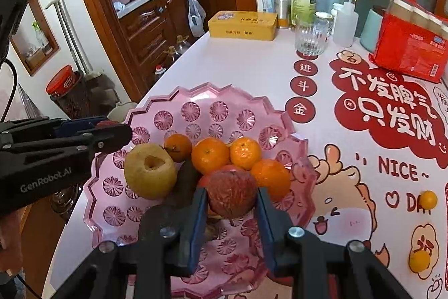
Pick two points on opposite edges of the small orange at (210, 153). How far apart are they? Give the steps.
True size ≈ 4.5 cm
Edge pixels: (192, 163), (226, 146)
Apparent size = √((226 − 192)² + (163 − 146)²) = 38 px
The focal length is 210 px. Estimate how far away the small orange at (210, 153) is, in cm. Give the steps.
Distance = focal length × true size ÷ apparent size = 210 × 4.5 ÷ 38 = 24.9 cm
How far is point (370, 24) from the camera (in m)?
0.404
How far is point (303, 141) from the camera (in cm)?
21.8
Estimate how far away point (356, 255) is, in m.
0.060
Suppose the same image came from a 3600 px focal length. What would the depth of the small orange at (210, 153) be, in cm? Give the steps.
Distance = focal length × true size ÷ apparent size = 3600 × 4.5 ÷ 38 = 426.3 cm
